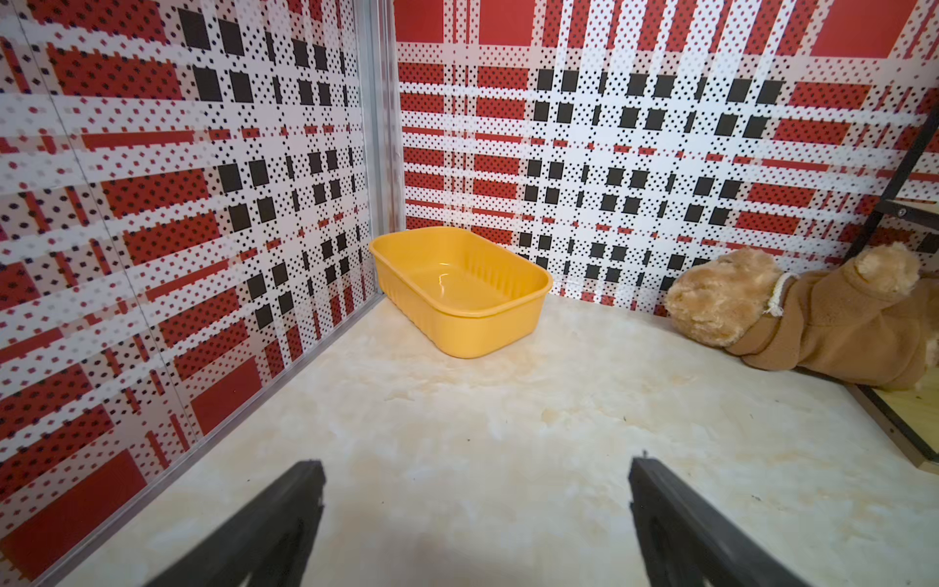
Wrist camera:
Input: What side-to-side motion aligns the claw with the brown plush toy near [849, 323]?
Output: 35.6 centimetres to the right
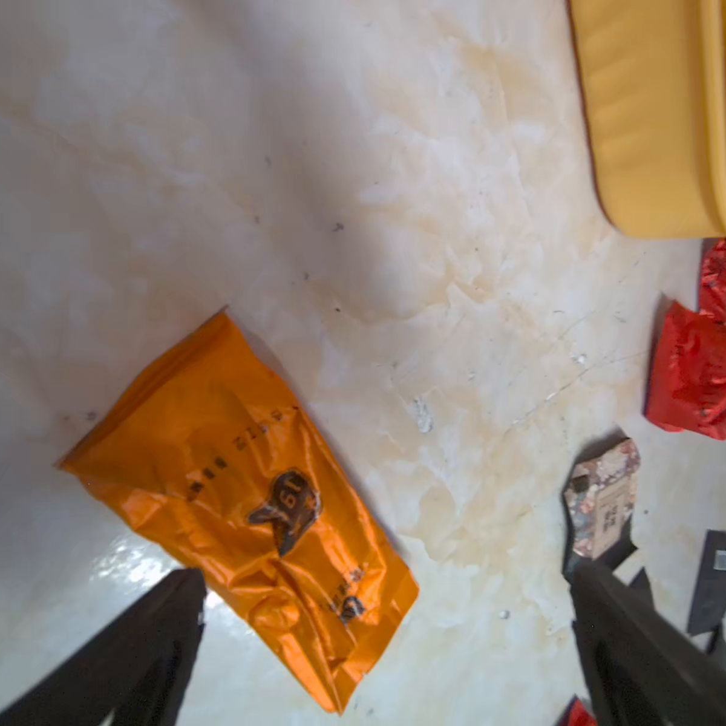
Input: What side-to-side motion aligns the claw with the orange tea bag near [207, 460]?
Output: 5.2 centimetres to the left
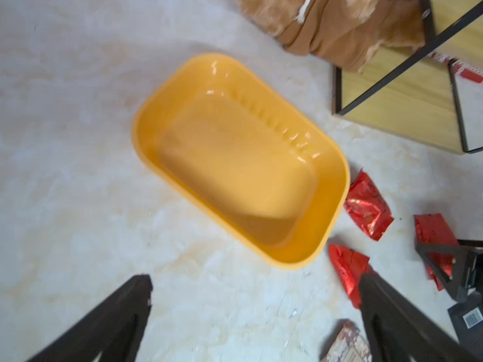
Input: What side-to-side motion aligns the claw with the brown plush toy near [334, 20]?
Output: 10.9 centimetres to the right
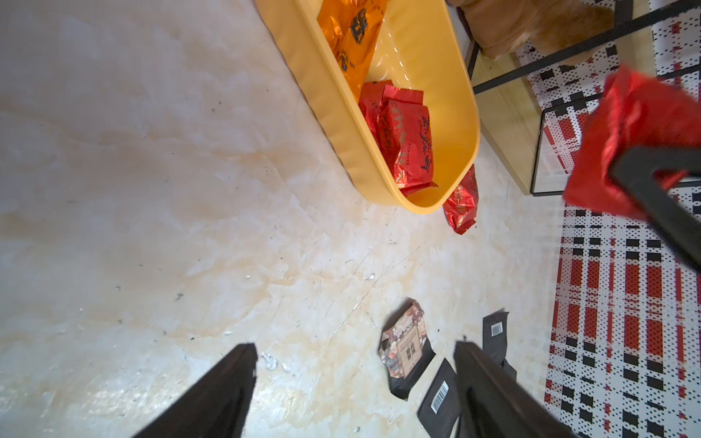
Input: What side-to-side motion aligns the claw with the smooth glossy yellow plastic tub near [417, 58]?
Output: 7.2 centimetres to the right
